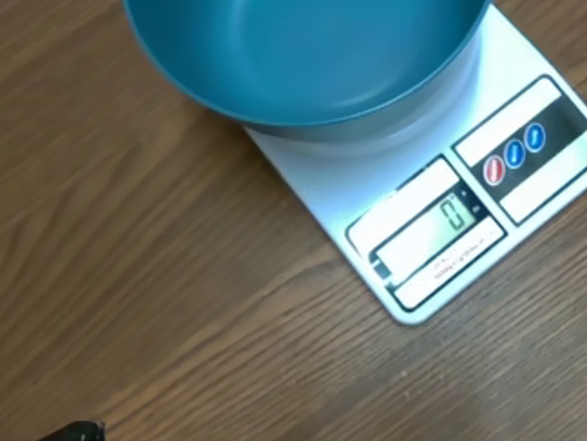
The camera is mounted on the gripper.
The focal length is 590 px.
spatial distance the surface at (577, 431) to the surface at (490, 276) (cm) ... 9
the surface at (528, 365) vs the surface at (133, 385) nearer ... surface at (528, 365)
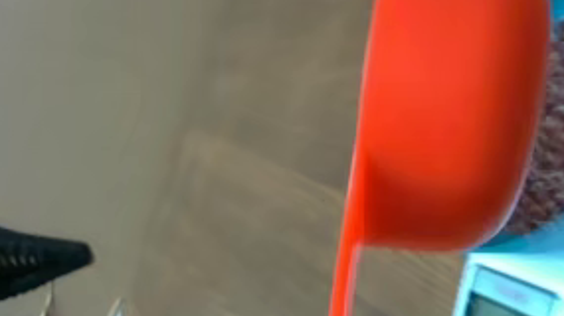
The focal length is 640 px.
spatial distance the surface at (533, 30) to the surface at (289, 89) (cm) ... 64
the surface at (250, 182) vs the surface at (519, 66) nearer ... surface at (519, 66)
